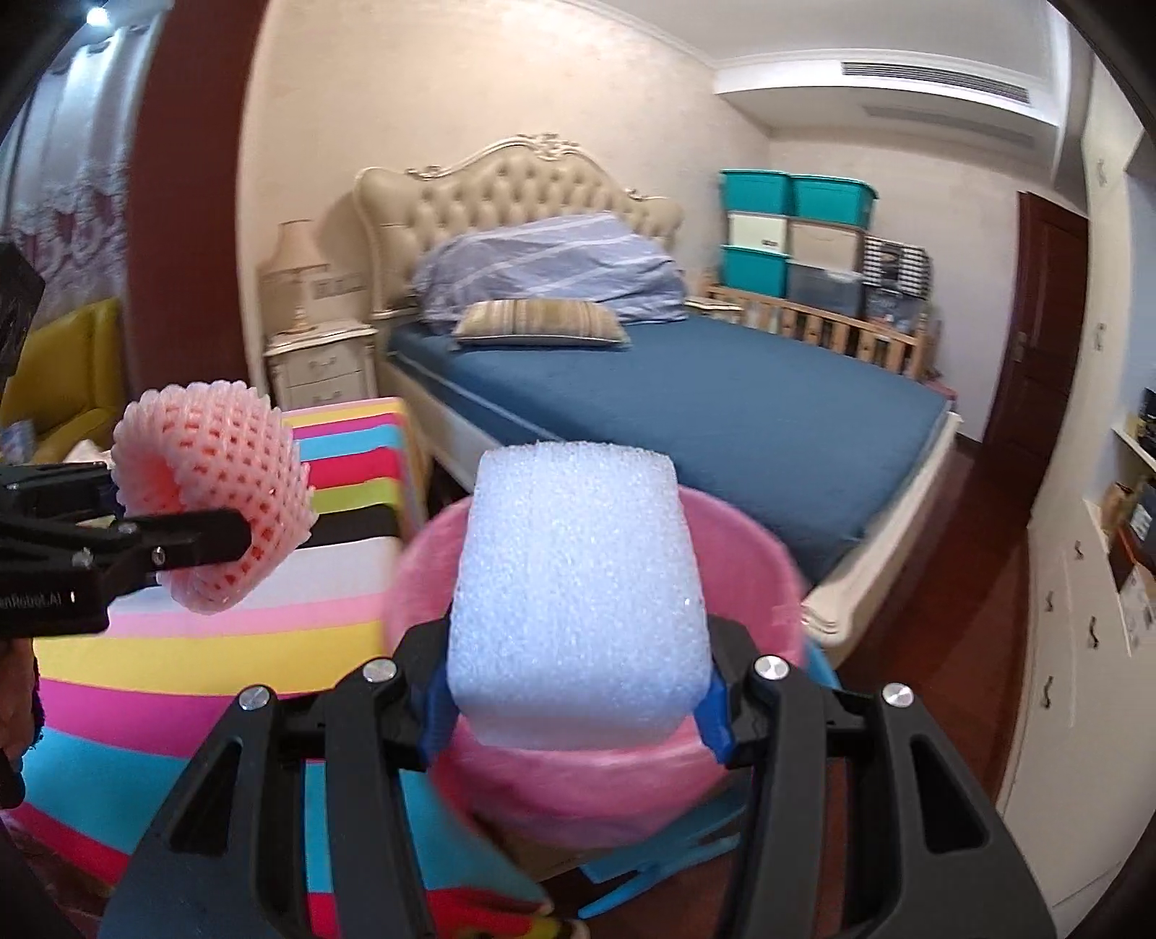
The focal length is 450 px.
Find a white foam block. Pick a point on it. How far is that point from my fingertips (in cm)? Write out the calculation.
Where the fingertips would meet: pixel (581, 598), depth ~ 12.9 cm
White foam block: pixel (579, 643), depth ~ 7.7 cm
Forward = object depth - fingertip depth = 7.7 - 12.9 = -5.2 cm
Right of the fingertips ~ -0.1 cm
Down from the fingertips ~ -0.6 cm
Distance = sqrt(forward**2 + right**2 + down**2) = sqrt((-5.2)**2 + (-0.1)**2 + (-0.6)**2) = 5.2 cm
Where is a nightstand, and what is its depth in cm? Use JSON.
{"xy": [326, 363], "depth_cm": 152.9}
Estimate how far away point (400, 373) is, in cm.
177.0
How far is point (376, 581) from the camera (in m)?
0.25
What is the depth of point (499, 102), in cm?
173.6
